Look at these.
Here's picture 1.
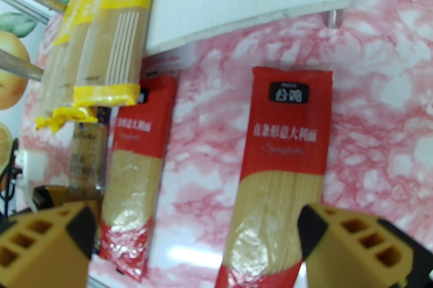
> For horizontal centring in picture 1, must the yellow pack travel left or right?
right
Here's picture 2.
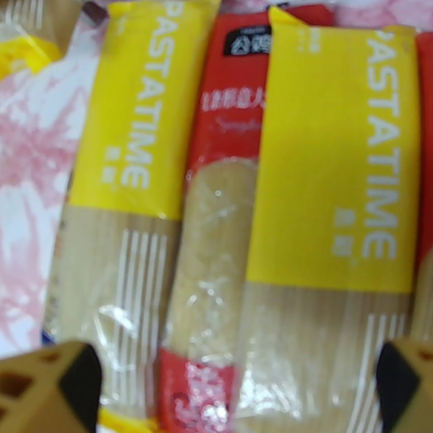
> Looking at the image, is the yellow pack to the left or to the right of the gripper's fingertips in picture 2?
right
